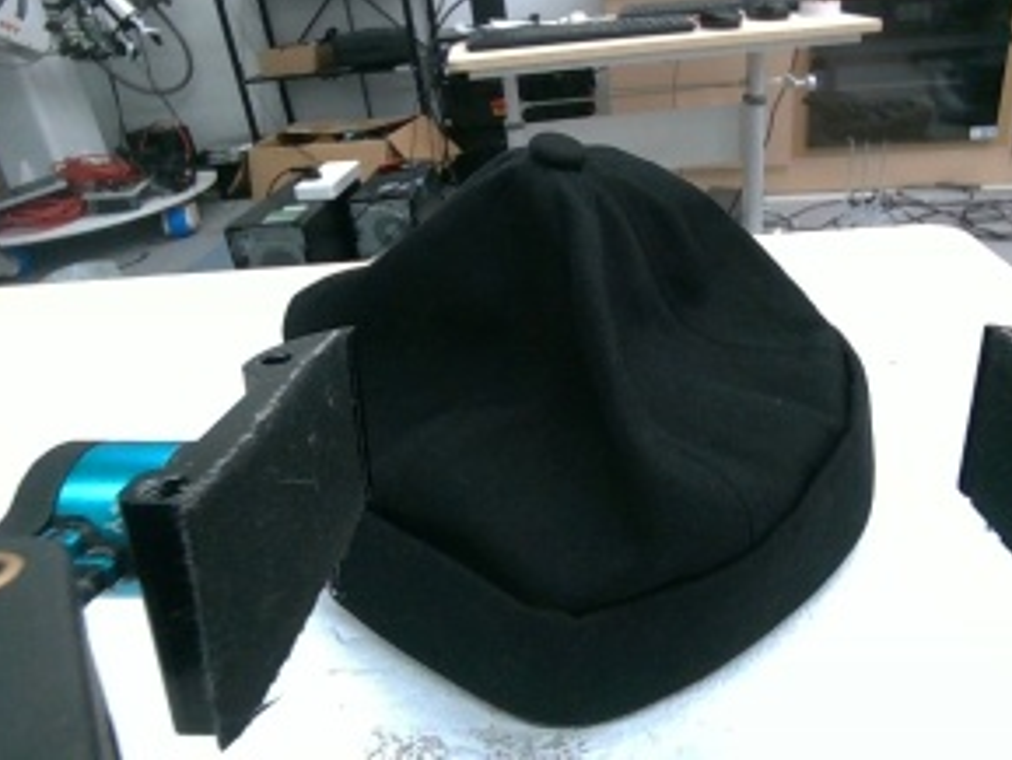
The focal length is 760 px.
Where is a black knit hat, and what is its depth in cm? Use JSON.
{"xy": [597, 394], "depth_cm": 18.4}
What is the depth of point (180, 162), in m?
2.939
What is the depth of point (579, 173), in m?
0.209
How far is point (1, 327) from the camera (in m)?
0.409
